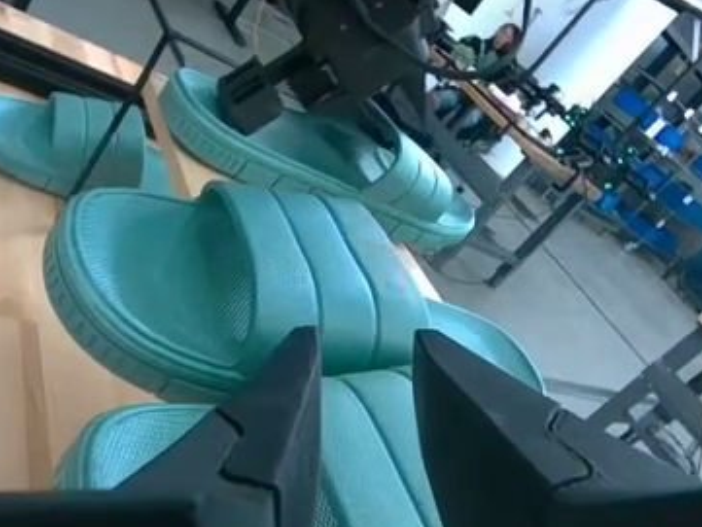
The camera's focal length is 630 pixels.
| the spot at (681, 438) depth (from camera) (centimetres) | 288.6 |
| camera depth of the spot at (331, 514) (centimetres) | 15.7 |
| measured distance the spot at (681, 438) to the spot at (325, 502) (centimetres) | 317.7 |
